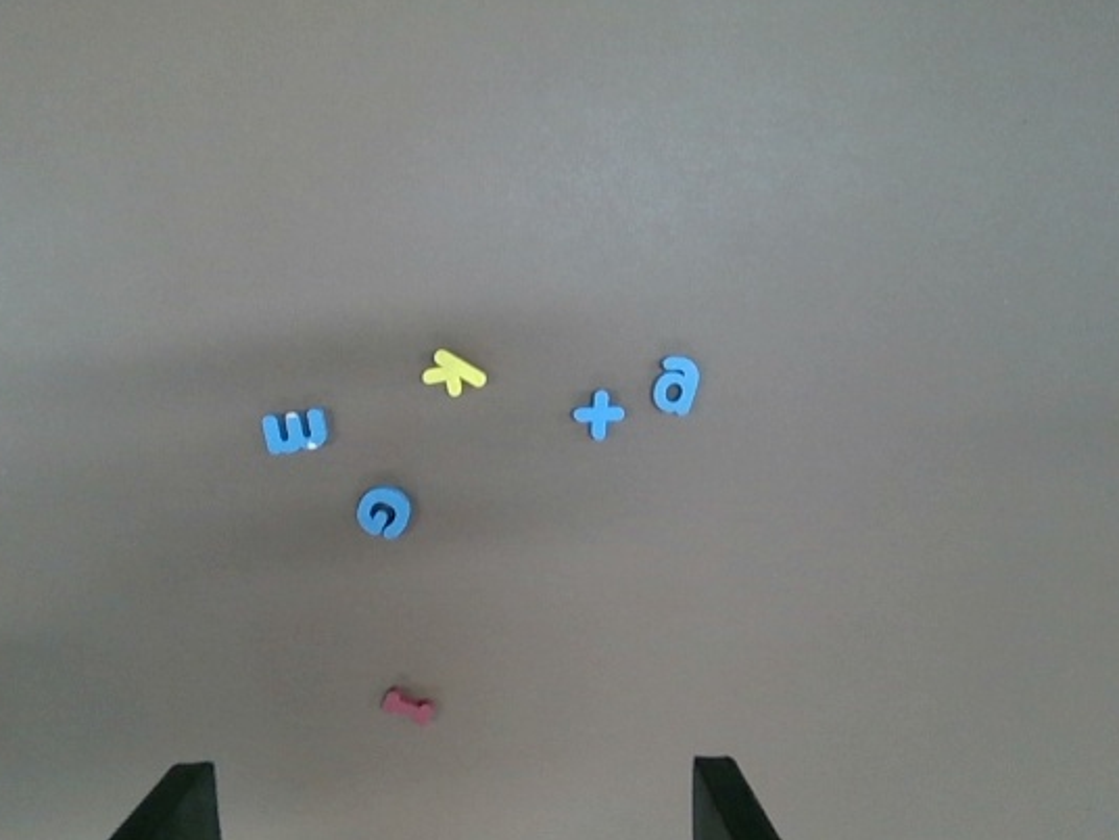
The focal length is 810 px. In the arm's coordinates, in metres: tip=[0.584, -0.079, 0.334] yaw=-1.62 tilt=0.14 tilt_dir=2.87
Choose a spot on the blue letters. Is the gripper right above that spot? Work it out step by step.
Blue letters: at (385, 512)
Where the gripper would land: (500, 439)
Offset right in the picture ≈ -0.072 m
Offset up in the picture ≈ -0.045 m
Picture right, in the arm's axes = (cos(yaw), sin(yaw)) = (cos(-1.62), sin(-1.62)) = (-0.049, -0.999)
Picture up, in the arm's axes = (-sin(yaw), cos(yaw)) = (0.999, -0.049)
Move = offset right × picture right + offset up × picture up = -0.072 × (-0.049, -0.999) + (-0.045) × (0.999, -0.049) = (-0.041, 0.074) m
Target = tip + move = (0.584, -0.079) + (-0.041, 0.074) = (0.543, -0.005) m
Length of the move = √((-0.041)² + 0.074²) = 0.085 m
Lined up (within 0.02 m)? 0.085 ≥ 0.02, so no
